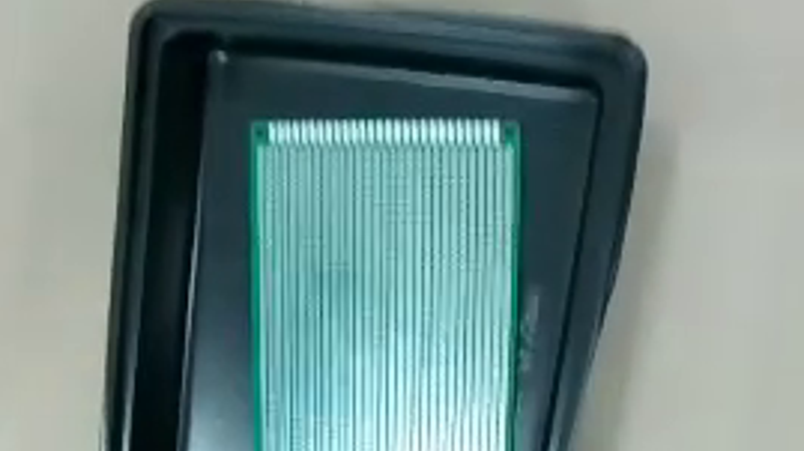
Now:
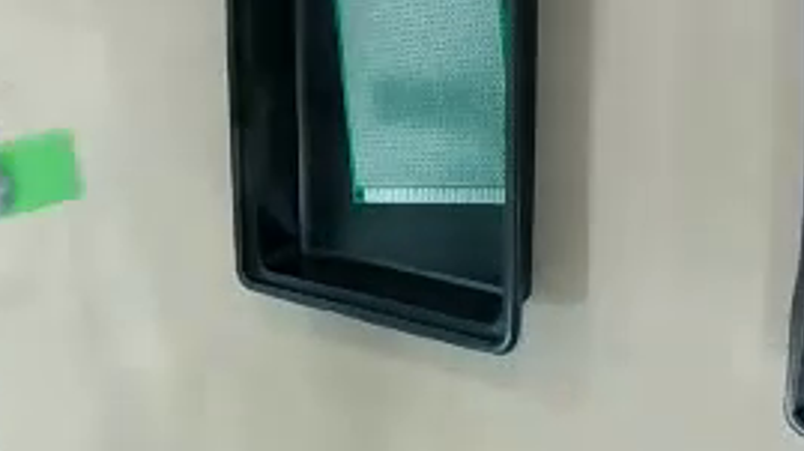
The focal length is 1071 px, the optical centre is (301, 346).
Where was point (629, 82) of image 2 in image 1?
[679, 411]
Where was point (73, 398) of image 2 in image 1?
out of view
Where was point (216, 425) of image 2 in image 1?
out of view
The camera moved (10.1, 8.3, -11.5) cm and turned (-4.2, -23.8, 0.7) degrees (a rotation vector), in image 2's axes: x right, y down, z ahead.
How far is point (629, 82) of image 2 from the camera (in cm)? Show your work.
Same point in image 1: (679, 411)
Lens distortion: too large to triangulate
Depth ≈ 33.0 cm
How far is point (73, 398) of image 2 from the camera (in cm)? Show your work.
Same point in image 1: out of view, so can't triangulate
Depth ≈ 63.3 cm
